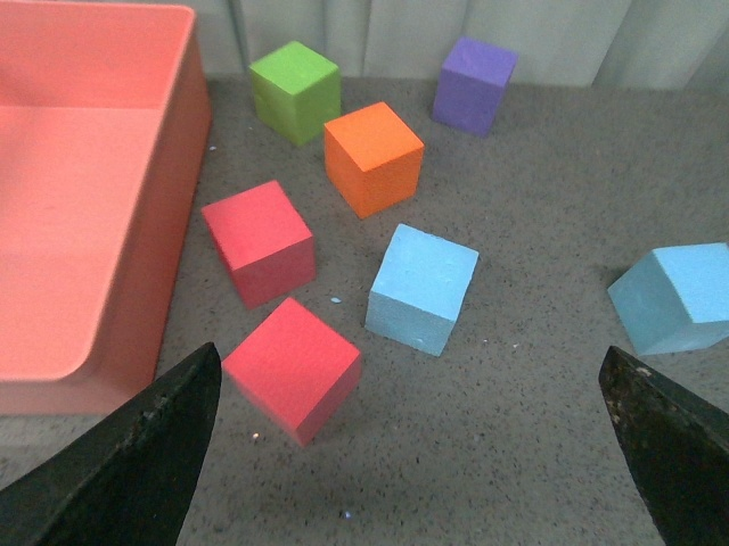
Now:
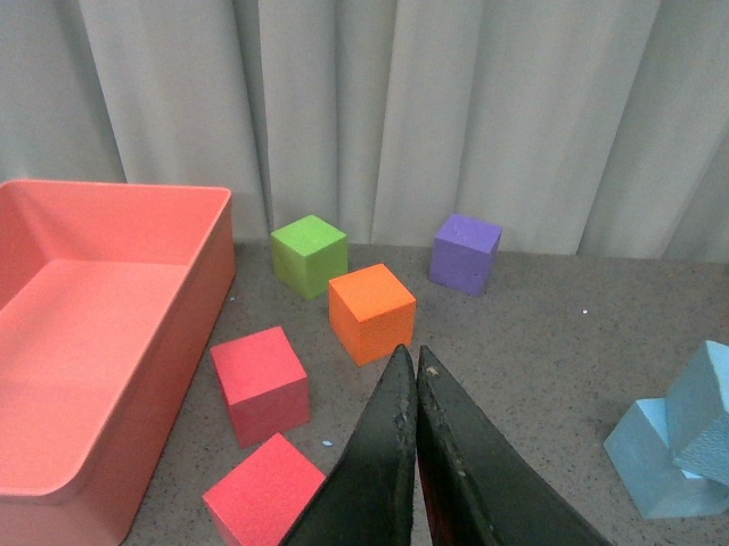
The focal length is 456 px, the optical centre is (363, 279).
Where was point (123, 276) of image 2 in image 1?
[82, 125]
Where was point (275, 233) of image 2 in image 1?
[254, 66]
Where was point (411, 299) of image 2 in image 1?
[419, 145]
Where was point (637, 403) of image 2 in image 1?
[653, 251]
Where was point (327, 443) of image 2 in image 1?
[335, 299]
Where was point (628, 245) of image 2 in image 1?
[650, 73]
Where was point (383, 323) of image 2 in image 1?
[387, 172]
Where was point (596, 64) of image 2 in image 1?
out of view
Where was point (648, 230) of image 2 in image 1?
[678, 54]
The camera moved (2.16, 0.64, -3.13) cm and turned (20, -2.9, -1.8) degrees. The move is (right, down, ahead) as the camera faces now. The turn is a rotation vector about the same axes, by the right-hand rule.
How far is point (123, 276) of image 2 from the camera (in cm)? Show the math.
In image 1: (82, 125)
Lens distortion: small
Corrected for the turn = (82, 125) rotated by (-20, 2.9, 1.8) degrees = (129, 284)
Shift in y = 284 − 276 = 8 px, too small to triangulate
Estimated depth ≈ 51.7 cm
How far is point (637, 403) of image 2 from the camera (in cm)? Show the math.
In image 1: (653, 251)
Lens distortion: small
Corrected for the turn = (653, 251) rotated by (-20, 2.9, 1.8) degrees = (699, 426)
Shift in x = 699 − 637 = 62 px
Pixels from centre = 699 − 363 = 336 px
Depth = (focal length × move right − pixels from centre × move ahead) / shift = (456 × 2.16 − 336 × (-3.13)) / 62 = (984.96 − (-1051.68)) / 62 = 2036.64 / 62 = 32.8 cm
